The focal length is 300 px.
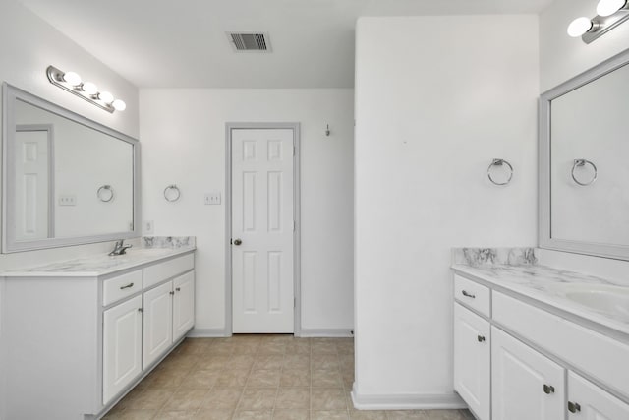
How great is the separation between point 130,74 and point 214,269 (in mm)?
1974

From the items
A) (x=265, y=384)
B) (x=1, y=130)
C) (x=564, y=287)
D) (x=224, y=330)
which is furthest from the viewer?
(x=224, y=330)

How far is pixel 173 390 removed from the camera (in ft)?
6.84

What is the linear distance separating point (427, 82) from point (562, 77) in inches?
29.4

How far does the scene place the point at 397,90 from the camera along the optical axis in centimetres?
193

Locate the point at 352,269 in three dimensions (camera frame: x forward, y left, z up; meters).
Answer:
(3.00, -0.38, -0.60)

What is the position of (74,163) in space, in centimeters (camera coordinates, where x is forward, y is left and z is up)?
(220, 179, 34)

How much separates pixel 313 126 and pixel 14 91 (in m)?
2.17

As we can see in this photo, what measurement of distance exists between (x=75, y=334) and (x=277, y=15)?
2255 millimetres

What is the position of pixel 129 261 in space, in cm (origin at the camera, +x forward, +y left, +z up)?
(204, 128, -35)

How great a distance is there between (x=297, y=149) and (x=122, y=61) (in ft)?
5.40

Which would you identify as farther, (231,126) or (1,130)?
(231,126)

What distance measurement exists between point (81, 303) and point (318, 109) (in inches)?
97.2

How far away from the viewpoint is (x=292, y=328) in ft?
9.86

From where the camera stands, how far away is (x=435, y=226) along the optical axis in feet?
6.31

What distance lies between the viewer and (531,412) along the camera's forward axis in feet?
4.02

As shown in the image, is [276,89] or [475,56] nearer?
[475,56]

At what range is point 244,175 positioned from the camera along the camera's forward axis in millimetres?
3037

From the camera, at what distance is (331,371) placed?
234cm

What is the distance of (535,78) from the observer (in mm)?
1910

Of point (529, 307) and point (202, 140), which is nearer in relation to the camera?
point (529, 307)

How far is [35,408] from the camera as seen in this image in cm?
164

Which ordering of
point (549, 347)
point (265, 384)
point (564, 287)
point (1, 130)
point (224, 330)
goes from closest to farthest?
1. point (549, 347)
2. point (564, 287)
3. point (1, 130)
4. point (265, 384)
5. point (224, 330)
